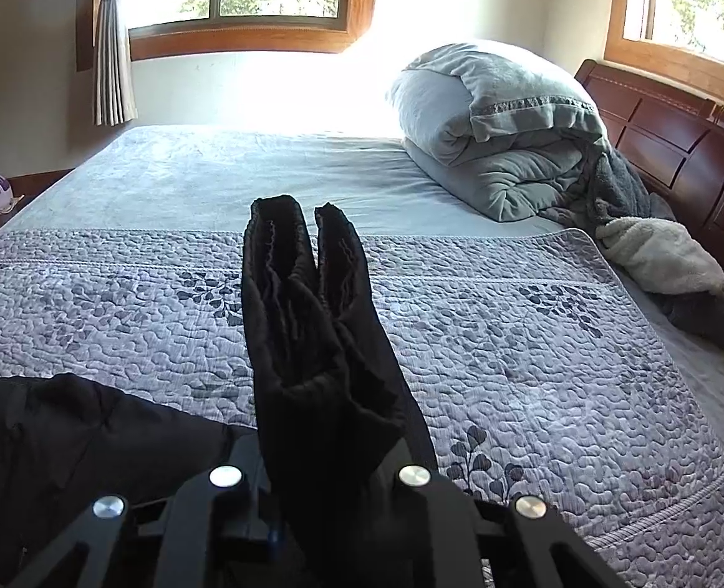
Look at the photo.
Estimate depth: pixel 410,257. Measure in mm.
722 mm.
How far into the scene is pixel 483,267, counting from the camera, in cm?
71.4 cm.
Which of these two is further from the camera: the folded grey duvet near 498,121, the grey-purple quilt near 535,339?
The folded grey duvet.
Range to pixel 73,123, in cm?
165.0 cm.
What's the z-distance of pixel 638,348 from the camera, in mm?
560 mm.
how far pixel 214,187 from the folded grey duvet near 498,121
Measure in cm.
75.4 cm.
